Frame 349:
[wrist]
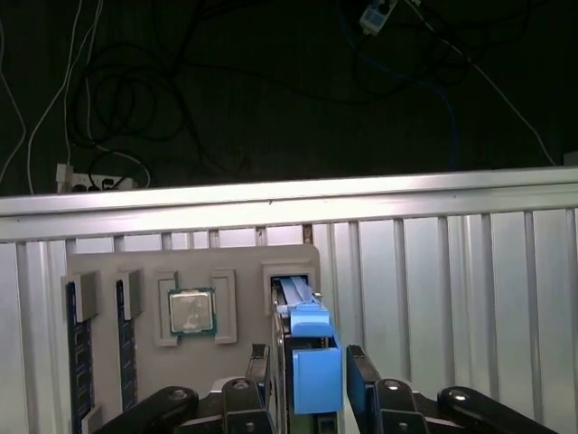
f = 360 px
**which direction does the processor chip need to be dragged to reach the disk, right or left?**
right

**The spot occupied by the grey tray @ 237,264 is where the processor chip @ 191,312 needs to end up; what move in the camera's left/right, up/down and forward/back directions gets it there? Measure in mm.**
right by 34, up by 36, forward by 13

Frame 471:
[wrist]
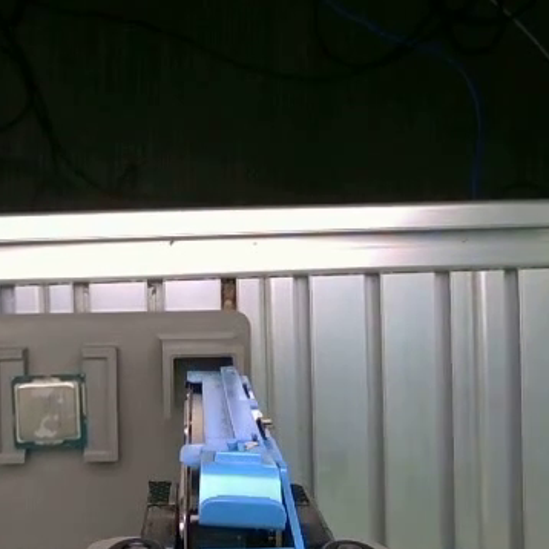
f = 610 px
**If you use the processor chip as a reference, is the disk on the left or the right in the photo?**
right

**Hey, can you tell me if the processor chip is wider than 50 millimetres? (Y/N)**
N

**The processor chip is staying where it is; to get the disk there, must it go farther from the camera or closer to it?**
farther

